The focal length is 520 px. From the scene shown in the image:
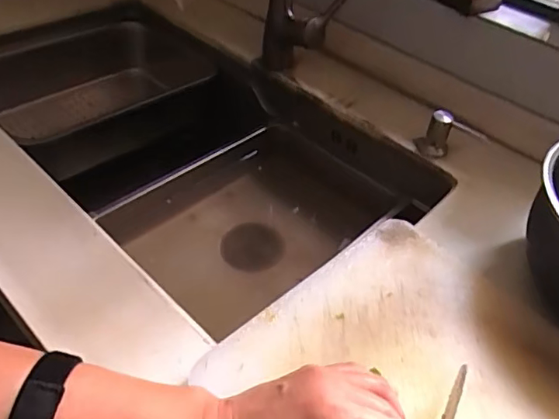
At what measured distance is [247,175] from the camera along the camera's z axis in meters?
0.779

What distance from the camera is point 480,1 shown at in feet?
2.186

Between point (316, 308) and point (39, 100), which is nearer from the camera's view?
point (316, 308)

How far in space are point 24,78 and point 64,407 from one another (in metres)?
0.729

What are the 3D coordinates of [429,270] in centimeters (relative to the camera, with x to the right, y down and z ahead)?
(14.6, 5.8, 50.1)

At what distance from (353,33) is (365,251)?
0.422 m

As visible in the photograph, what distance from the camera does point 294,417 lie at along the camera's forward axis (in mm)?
319

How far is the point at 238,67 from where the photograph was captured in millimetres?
897

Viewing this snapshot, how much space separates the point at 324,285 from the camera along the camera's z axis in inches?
18.77

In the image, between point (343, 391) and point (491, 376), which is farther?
point (491, 376)

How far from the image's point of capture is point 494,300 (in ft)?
1.616

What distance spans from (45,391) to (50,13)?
814 mm

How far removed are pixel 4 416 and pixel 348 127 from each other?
1.832ft

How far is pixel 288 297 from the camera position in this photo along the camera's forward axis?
1.529 feet

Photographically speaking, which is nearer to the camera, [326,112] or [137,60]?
[326,112]

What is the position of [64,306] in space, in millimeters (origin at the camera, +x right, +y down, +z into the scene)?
(-191, 85, 481)

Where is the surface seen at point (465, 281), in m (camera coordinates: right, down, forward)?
(0.180, 0.068, 0.500)

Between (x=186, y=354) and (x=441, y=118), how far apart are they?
1.404 ft

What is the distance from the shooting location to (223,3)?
2.841ft

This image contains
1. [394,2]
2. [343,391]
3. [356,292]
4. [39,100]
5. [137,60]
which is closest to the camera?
[343,391]

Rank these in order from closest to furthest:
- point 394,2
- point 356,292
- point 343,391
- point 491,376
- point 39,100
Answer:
point 343,391, point 491,376, point 356,292, point 394,2, point 39,100

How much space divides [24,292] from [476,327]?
40.5cm

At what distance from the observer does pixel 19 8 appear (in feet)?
3.003
